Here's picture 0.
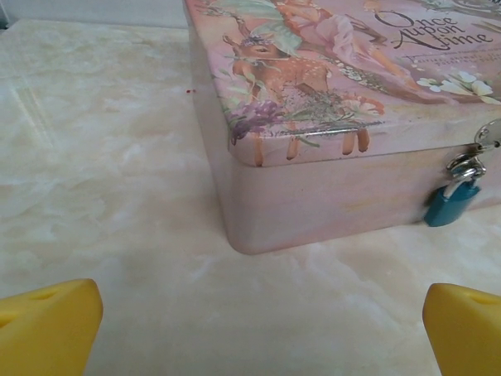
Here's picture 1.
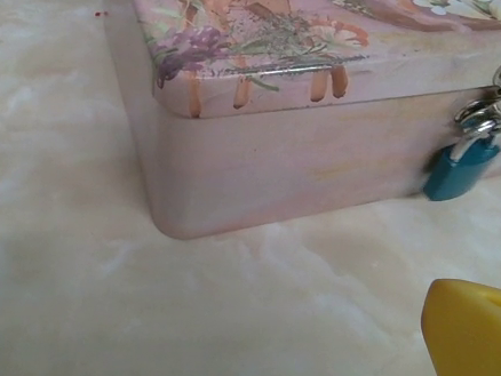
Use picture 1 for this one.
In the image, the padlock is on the right.
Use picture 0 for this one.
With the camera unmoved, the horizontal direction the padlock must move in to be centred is left.
